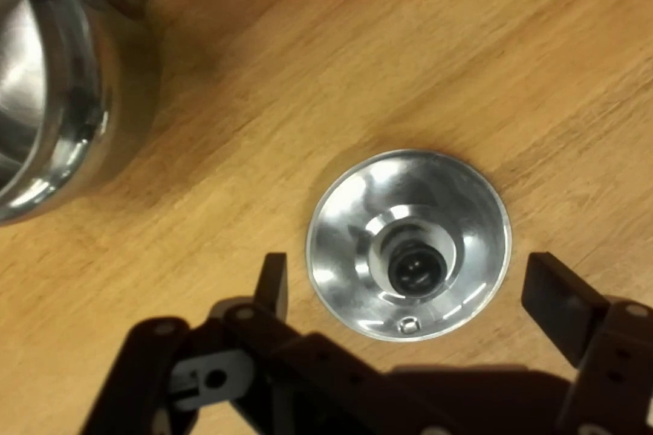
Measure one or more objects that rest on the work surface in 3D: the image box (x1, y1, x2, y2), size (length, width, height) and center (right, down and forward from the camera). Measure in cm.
- silver metal lid: [306, 150, 512, 341], [9.1, 9.1, 2.9], [3.8, 1.8, 20.0] cm

